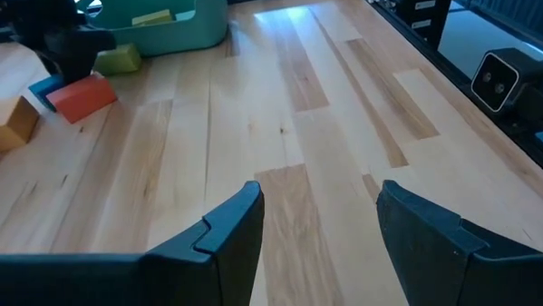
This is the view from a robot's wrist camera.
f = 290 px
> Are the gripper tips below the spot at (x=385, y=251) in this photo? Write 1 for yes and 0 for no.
0
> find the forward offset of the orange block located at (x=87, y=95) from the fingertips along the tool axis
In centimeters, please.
25 cm
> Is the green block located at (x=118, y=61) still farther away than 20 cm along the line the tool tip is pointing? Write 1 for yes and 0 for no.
1
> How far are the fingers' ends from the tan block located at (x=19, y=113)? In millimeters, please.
393 mm
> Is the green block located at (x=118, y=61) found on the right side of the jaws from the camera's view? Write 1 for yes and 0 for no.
0
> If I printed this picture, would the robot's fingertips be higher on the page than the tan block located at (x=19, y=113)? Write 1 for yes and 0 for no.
0
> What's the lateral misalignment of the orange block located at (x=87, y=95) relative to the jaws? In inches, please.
Left 10 in
